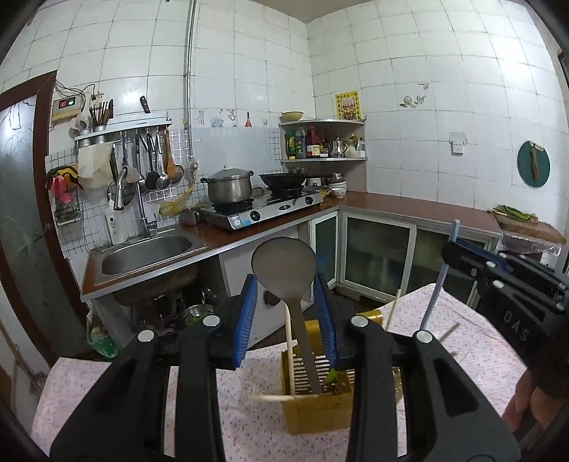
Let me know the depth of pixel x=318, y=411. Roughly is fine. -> That's 18 centimeters.
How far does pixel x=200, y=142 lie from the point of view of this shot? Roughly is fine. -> 128 centimeters or so.
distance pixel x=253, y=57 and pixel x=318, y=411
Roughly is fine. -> Straight line: 201 centimeters.
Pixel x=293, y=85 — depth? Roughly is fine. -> Pixel x=293, y=85 sits about 174 centimeters away.
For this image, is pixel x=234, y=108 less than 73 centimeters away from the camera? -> no
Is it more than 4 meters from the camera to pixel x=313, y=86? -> no
